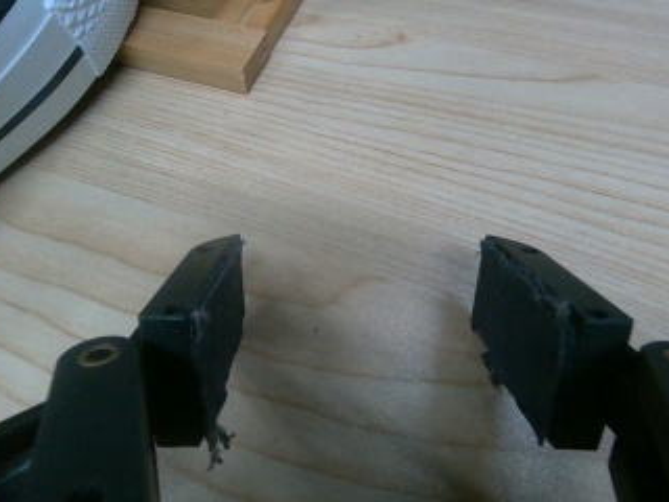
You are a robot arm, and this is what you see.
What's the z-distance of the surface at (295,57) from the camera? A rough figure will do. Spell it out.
sixteen centimetres

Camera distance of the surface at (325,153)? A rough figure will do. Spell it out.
fourteen centimetres

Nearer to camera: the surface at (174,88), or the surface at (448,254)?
the surface at (448,254)

